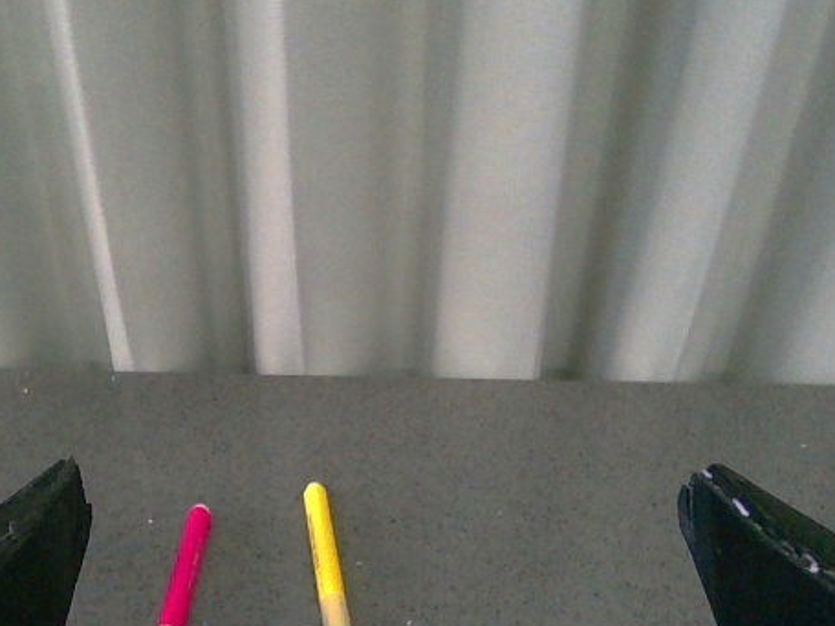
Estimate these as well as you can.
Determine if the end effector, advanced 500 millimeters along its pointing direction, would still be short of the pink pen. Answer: no
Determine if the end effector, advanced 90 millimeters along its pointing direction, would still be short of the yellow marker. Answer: yes
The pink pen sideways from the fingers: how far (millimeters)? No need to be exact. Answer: left: 88 millimeters
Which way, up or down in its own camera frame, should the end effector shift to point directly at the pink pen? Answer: down
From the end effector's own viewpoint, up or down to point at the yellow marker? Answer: down
